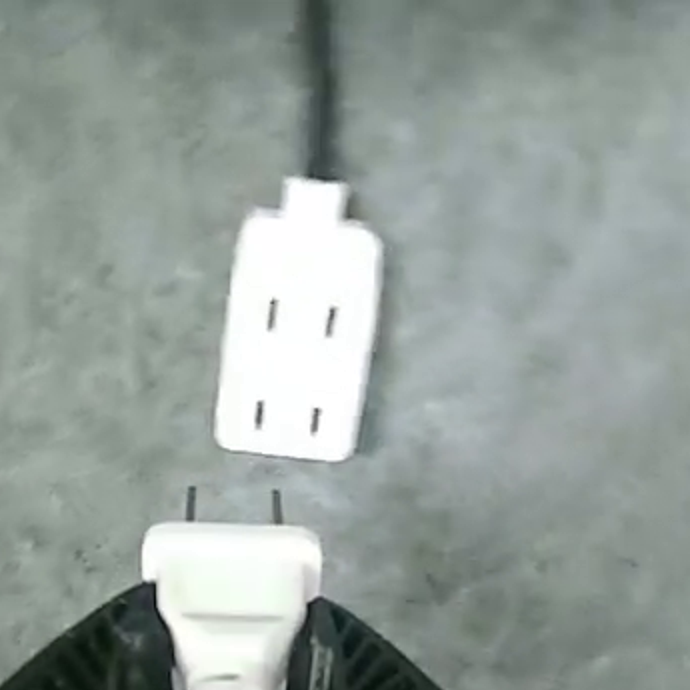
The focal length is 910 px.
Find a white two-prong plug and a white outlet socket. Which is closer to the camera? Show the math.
White two-prong plug: at (227, 581), depth ~ 12.8 cm
White outlet socket: at (301, 327), depth ~ 20.6 cm
Depths: 12.8 < 20.6
Answer: white two-prong plug
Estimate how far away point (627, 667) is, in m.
0.26
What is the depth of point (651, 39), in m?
0.19
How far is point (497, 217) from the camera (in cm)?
20.3
